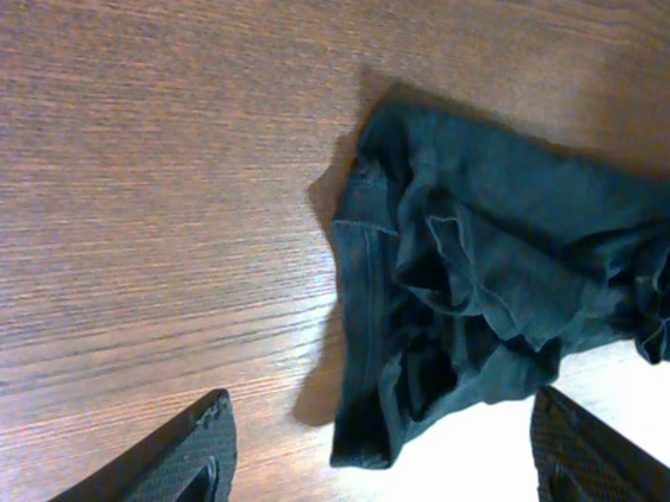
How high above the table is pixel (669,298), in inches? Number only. 1.4
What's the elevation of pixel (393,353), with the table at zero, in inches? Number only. 0.9
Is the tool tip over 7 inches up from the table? no
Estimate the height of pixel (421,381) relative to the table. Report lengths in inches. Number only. 1.3
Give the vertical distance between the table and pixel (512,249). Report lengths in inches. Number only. 1.0
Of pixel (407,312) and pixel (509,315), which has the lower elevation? pixel (407,312)
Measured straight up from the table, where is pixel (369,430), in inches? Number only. 0.7
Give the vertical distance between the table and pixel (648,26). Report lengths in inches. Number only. 0.0
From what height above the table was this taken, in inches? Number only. 7.3
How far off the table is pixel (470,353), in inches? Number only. 1.7
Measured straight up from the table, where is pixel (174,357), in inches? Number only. 0.0
